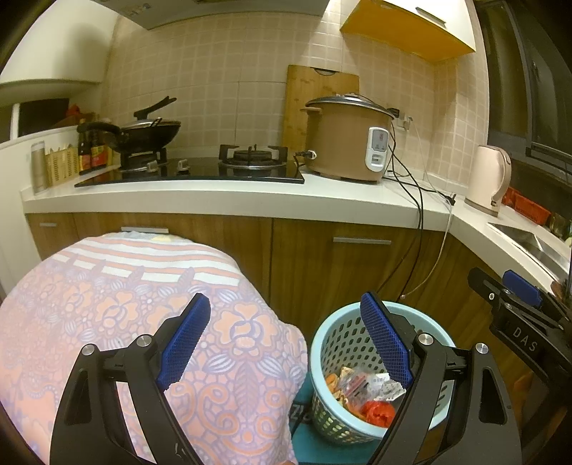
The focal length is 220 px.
farther of the basket at x=336, y=343 and the floral cloth at x=125, y=322:
basket
the surface at x=459, y=283 vs the surface at x=149, y=311 farther:
surface at x=459, y=283
the surface at x=385, y=329 range from camera (inches):
3
closer one (the surface at x=338, y=217, the surface at x=298, y=273):
surface at x=338, y=217
the surface at x=329, y=221 distance from lens (inches):
18
distance from camera to the surface at x=457, y=296 (inches):
16
